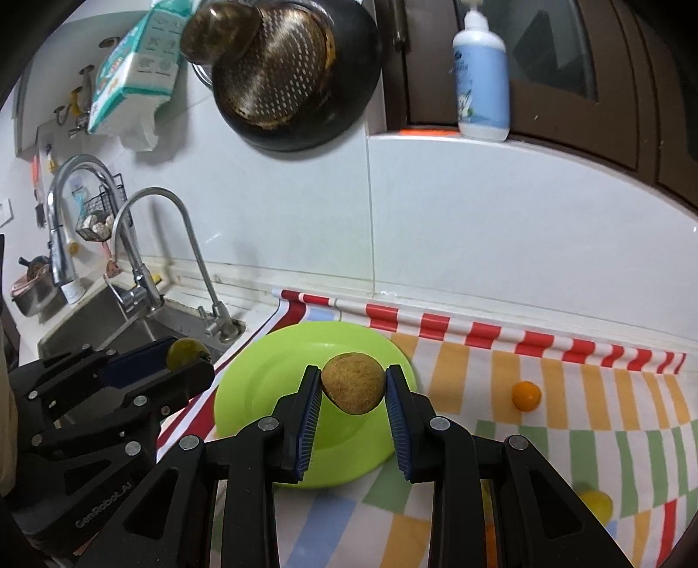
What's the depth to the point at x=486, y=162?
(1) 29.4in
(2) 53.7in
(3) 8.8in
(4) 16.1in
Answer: (3) 8.8in
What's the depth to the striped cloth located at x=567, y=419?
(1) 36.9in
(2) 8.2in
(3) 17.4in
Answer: (2) 8.2in
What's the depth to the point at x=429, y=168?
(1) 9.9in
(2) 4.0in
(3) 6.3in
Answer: (1) 9.9in
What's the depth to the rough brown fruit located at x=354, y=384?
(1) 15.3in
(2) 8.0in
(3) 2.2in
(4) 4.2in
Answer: (4) 4.2in
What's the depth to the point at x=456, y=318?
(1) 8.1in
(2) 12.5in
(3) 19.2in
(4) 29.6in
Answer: (2) 12.5in
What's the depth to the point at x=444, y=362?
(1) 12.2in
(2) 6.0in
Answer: (1) 12.2in
